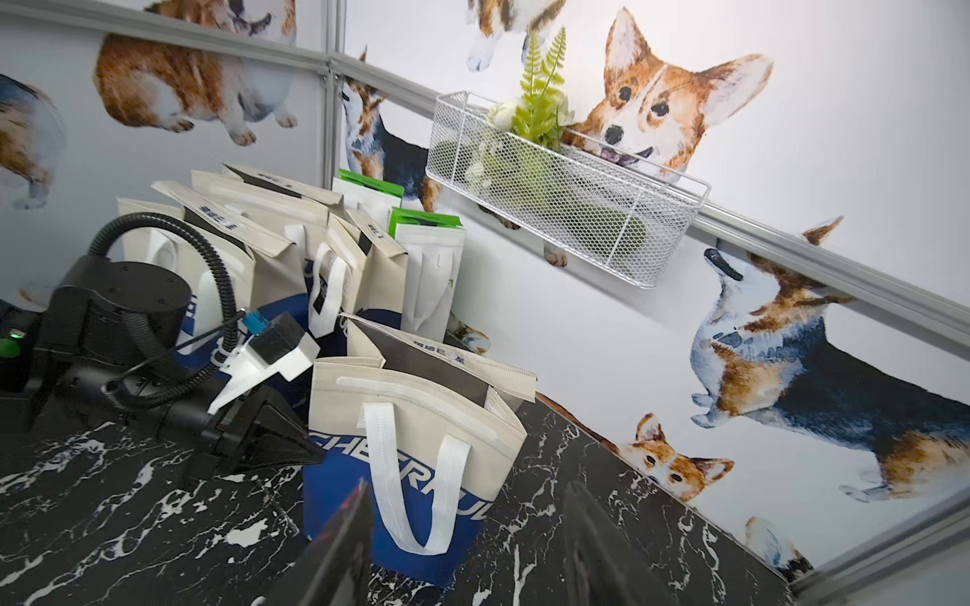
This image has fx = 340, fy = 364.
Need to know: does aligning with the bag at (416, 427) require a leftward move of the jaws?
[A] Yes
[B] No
[A] Yes
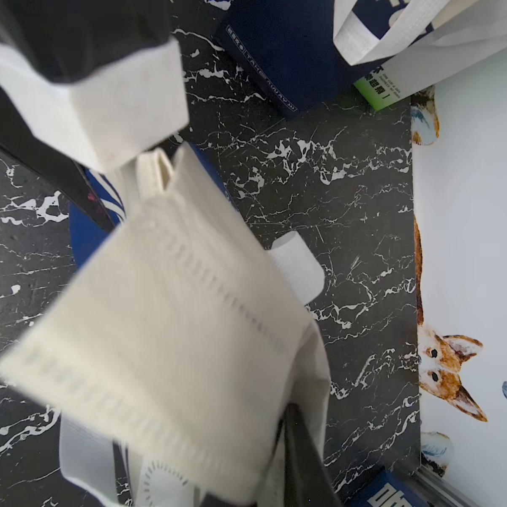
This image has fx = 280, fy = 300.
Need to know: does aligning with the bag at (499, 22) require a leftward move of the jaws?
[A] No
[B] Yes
[A] No
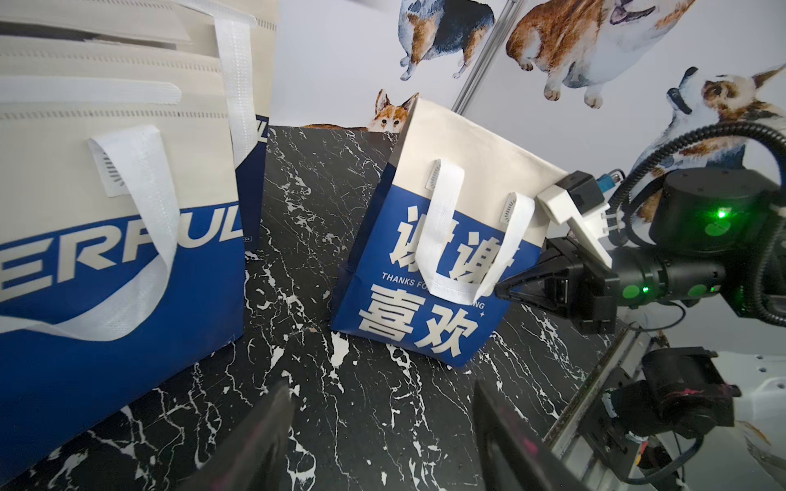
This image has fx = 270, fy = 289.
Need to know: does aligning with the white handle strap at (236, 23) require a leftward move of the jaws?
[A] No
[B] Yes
[B] Yes
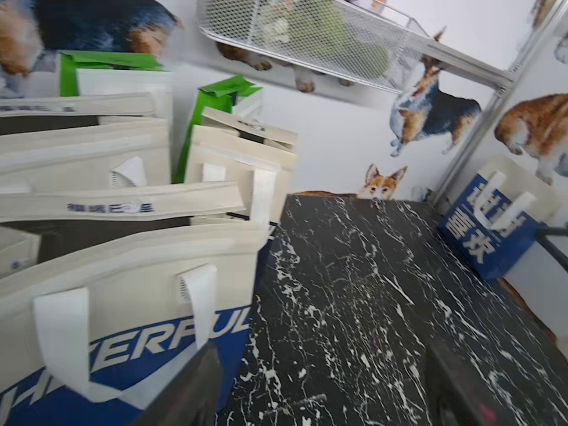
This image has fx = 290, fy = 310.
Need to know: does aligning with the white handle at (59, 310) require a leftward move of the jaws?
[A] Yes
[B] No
[A] Yes
